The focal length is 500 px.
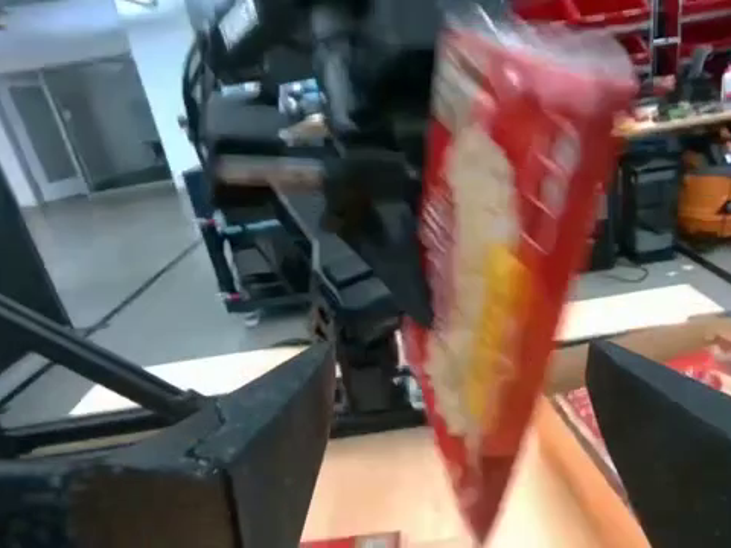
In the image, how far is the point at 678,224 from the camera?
2532mm

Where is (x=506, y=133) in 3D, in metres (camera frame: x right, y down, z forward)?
(0.041, -0.041, 0.139)

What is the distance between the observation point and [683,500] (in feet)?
0.227

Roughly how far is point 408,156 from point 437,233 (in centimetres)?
5.5

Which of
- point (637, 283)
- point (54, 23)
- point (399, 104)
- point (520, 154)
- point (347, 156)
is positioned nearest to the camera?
point (520, 154)

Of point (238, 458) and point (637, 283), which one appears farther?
point (637, 283)

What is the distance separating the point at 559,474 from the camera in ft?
1.133

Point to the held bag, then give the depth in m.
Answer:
(501, 305), 0.148 m

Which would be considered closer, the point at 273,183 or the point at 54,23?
the point at 273,183

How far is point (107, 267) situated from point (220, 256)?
77.56 inches

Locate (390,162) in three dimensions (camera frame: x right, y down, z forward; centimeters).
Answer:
(1.2, -5.1, 22.4)

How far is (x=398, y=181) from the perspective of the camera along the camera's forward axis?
226 mm

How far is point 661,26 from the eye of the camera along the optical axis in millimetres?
3273

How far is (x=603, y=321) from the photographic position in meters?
0.527

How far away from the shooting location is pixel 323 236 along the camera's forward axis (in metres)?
0.415

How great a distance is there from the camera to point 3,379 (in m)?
2.616

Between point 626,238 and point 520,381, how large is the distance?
2715 mm

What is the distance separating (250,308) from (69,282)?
1.985m
